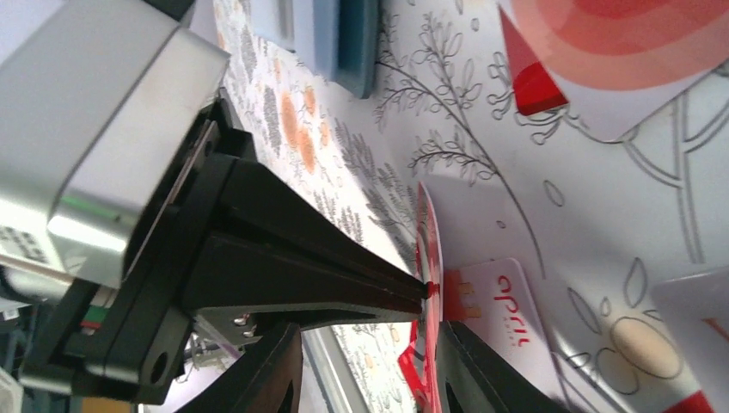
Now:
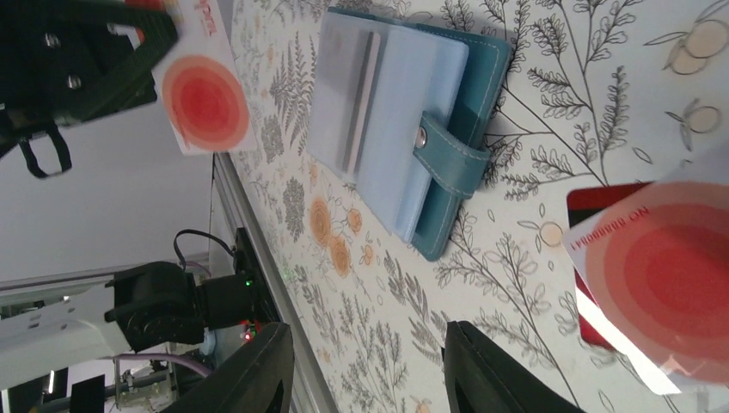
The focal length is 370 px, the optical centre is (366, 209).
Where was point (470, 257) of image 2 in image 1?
[400, 73]
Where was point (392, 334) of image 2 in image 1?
[353, 217]
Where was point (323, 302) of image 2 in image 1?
hidden
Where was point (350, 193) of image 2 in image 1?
[302, 69]
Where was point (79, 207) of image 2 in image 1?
hidden
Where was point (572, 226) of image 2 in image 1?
out of view
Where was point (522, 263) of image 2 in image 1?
[446, 45]
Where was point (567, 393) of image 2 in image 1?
[511, 204]
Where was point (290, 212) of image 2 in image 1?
[270, 127]
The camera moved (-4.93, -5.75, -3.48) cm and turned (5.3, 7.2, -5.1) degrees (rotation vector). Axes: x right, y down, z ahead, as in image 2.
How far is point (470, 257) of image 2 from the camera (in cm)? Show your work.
In image 1: (400, 73)
Lens distortion: small
Without the rotation = (400, 73) rotated by (-5.3, -7.2, 5.1) degrees = (363, 113)
Shift in y = 113 - 257 = -144 px
Pixels from centre = 113 - 209 = -96 px
Depth = (focal length · move down - pixels from centre · move ahead) / shift = (370 · (-5.75) - (-96) · (-3.48)) / (-144) = (-2127.5 - 334.08) / (-144) = -2461.58 / (-144) = 17.1 cm
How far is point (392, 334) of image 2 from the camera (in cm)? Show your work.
In image 1: (353, 217)
Lens distortion: small
Without the rotation = (353, 217) rotated by (-5.3, -7.2, 5.1) degrees = (304, 248)
Shift in x = 304 - 392 = -88 px
Pixels from centre = 304 - 366 = -62 px
Depth = (focal length · move right - pixels from centre · move ahead) / shift = (370 · (-4.93) - (-62) · (-3.48)) / (-88) = (-1824.1 - 215.76) / (-88) = -2039.86 / (-88) = 23.2 cm
